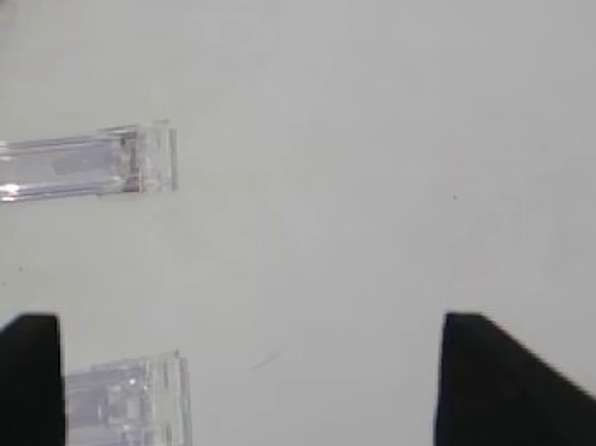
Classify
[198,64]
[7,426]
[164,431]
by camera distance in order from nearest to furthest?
[7,426], [164,431], [198,64]

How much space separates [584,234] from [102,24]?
10.75 inches

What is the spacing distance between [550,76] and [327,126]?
125 mm

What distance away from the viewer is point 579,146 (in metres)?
0.423

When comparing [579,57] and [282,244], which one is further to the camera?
[579,57]

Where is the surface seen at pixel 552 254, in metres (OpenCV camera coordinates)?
(0.114, 0.014, 0.386)

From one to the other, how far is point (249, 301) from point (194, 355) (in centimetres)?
3.4

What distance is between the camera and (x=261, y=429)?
0.330 m

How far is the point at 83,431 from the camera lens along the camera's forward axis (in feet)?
1.060

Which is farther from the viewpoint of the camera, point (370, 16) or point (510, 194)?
point (370, 16)

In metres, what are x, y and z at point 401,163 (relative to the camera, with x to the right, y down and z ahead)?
(0.050, -0.029, 0.410)

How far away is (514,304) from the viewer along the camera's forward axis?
0.370 m

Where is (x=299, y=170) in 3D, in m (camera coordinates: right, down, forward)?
(0.001, -0.025, 0.403)

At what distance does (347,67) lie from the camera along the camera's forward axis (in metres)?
0.446

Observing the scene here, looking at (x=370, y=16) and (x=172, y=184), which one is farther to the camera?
(x=370, y=16)

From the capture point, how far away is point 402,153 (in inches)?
16.28

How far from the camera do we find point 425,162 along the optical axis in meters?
0.412

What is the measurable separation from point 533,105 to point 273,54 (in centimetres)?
13.8

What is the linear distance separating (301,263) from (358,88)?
11.3 cm

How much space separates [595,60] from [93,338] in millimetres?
301

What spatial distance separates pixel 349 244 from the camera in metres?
0.381

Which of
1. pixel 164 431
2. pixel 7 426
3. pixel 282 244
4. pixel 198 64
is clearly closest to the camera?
pixel 7 426

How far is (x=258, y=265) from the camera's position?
1.220 ft
